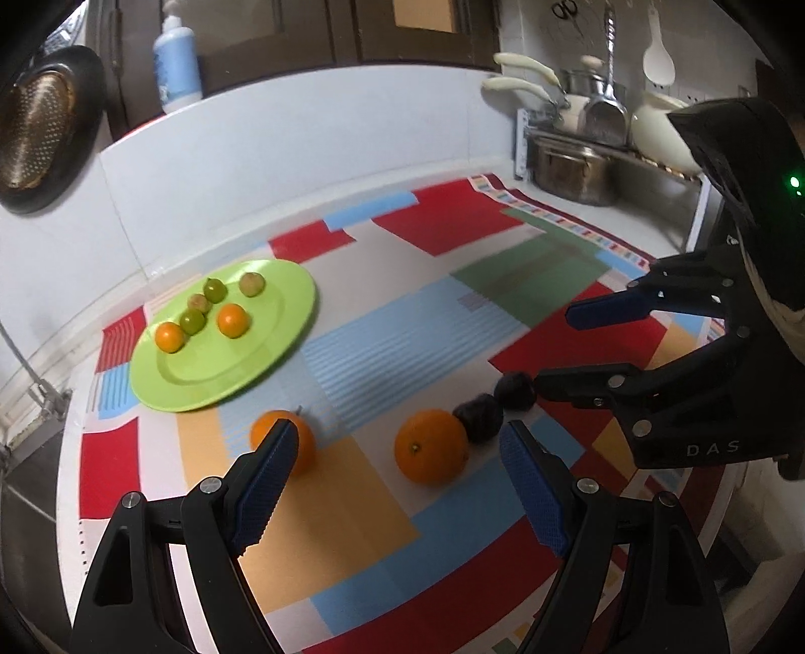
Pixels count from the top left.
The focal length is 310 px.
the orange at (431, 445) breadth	1.5 inches
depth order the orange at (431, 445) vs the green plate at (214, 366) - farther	the green plate
